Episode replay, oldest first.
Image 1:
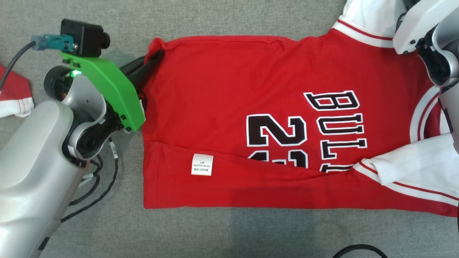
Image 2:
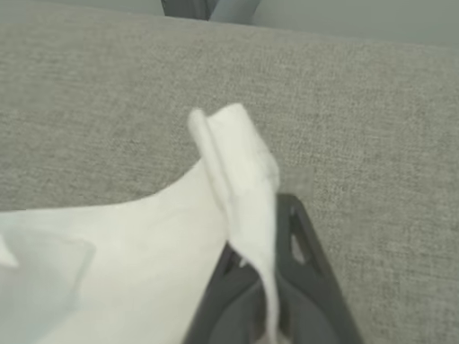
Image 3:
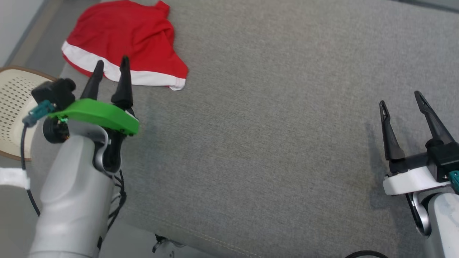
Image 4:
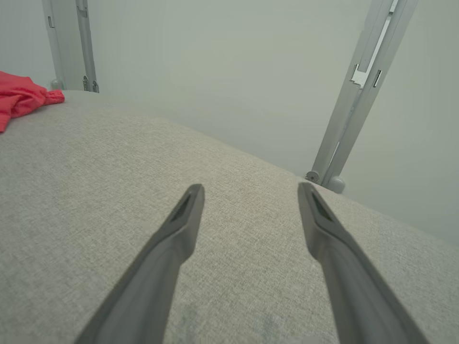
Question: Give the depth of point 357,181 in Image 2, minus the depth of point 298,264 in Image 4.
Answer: -4.7 centimeters.

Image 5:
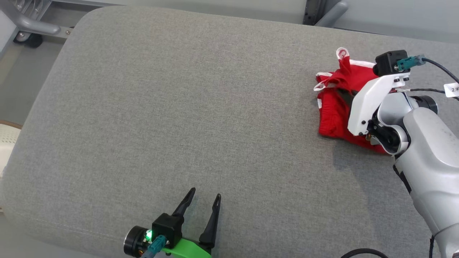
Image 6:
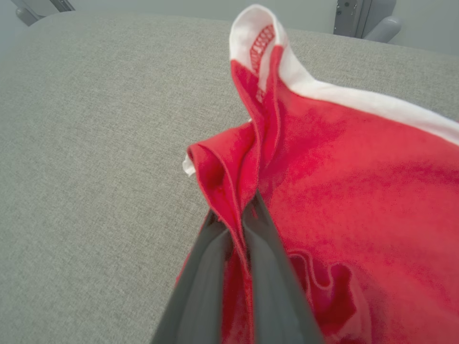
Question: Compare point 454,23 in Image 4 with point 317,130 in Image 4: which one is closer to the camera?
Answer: Point 454,23 in Image 4.

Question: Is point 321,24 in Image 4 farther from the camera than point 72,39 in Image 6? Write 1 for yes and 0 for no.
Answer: 1

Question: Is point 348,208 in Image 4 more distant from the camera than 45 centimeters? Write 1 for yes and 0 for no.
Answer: 0

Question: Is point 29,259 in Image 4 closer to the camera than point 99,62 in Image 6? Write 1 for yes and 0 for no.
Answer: 1

